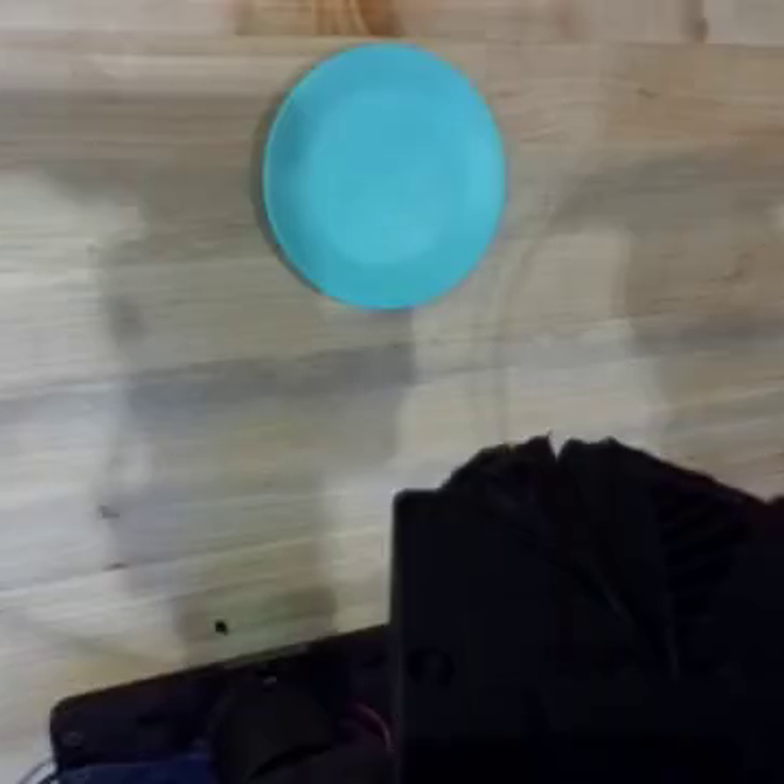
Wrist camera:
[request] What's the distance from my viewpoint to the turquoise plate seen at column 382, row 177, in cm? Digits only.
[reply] 35.6
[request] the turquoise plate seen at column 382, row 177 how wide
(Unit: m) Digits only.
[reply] 0.115
